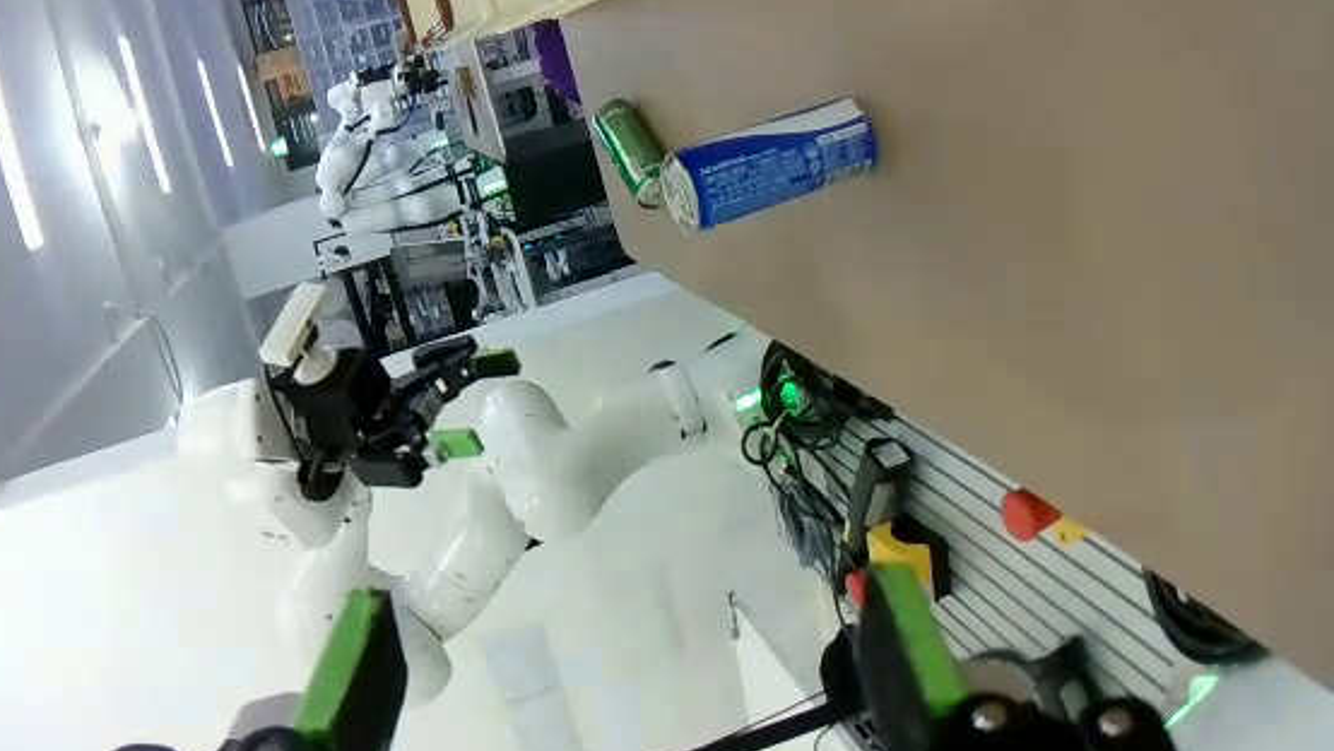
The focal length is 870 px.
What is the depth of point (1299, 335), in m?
0.249
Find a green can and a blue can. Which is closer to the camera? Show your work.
Green can: at (620, 126), depth ~ 93.5 cm
Blue can: at (725, 179), depth ~ 50.9 cm
Compare the depths: 50.9 < 93.5
Answer: blue can
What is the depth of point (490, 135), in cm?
291.1
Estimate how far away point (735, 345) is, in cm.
110.4
